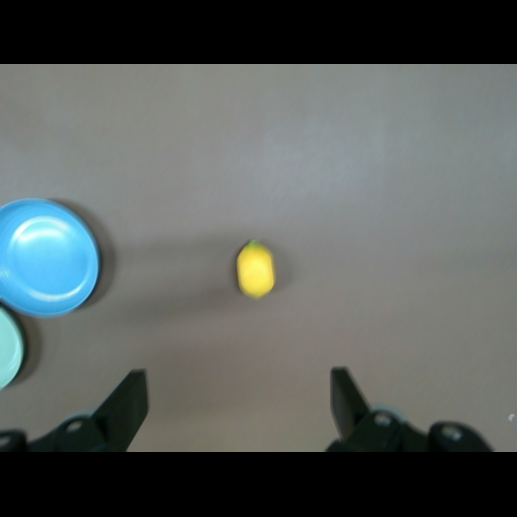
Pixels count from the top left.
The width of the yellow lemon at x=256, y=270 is 5.6cm.
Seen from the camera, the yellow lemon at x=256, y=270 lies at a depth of 48.0cm.
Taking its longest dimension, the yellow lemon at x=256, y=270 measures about 9.2cm.
